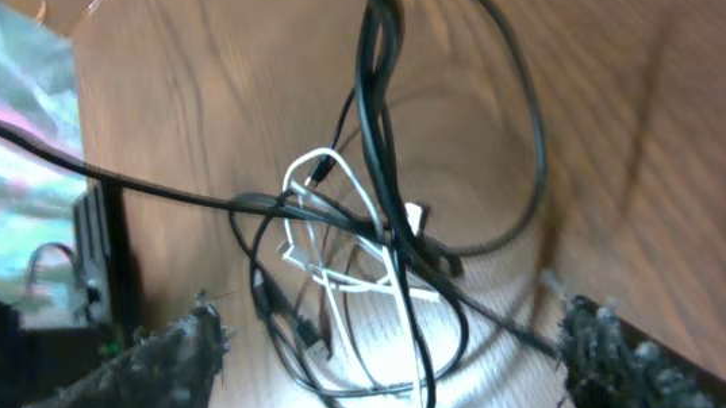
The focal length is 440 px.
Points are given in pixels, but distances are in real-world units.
The straight-line distance between pixel (468, 199) and pixel (660, 57) is 5.5 in.
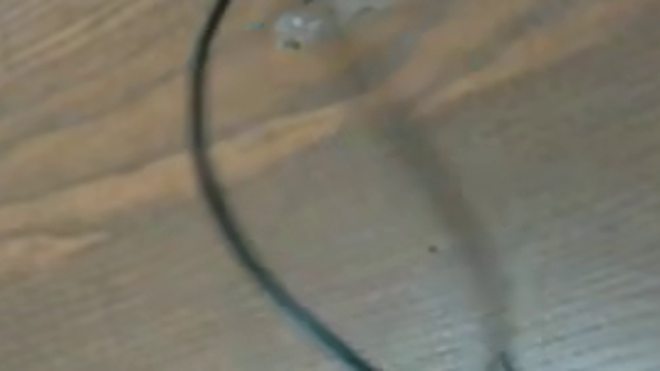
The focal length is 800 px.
The straight-line distance between pixel (567, 255) and pixel (651, 283) is 1.0 in.
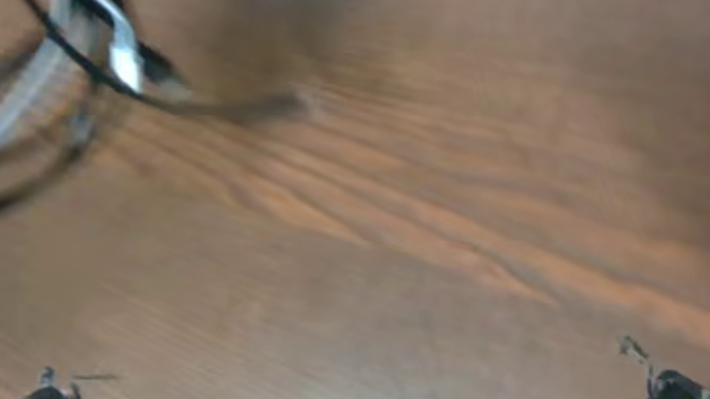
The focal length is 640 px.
The straight-line distance between pixel (356, 114) and pixel (284, 382) is 6.5 in.
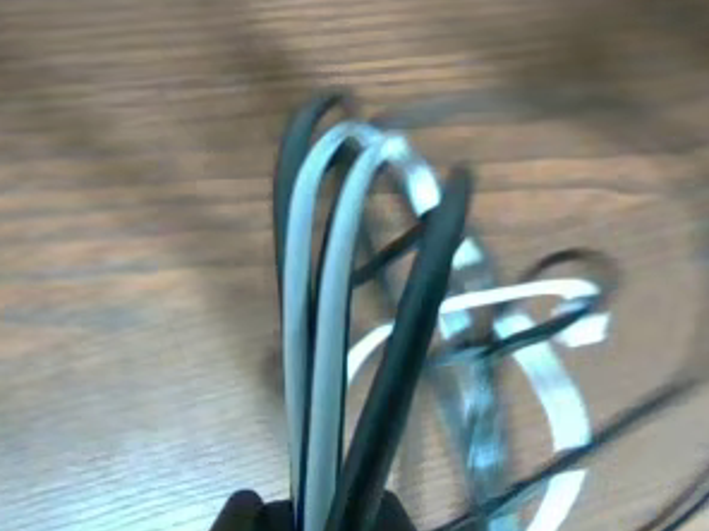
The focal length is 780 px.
The straight-line distance between pixel (695, 147) and pixel (180, 104) is 10.8 in.
